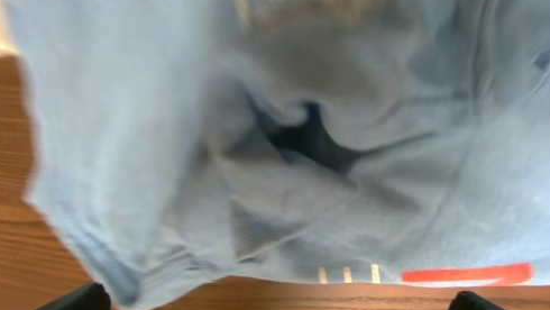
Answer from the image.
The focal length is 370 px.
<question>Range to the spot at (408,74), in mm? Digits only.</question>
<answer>143</answer>
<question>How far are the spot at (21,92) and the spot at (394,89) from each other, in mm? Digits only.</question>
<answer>189</answer>
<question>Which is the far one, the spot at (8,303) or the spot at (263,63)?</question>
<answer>spot at (8,303)</answer>
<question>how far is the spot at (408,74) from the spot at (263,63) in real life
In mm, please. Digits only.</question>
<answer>59</answer>
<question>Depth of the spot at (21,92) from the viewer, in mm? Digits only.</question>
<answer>196</answer>
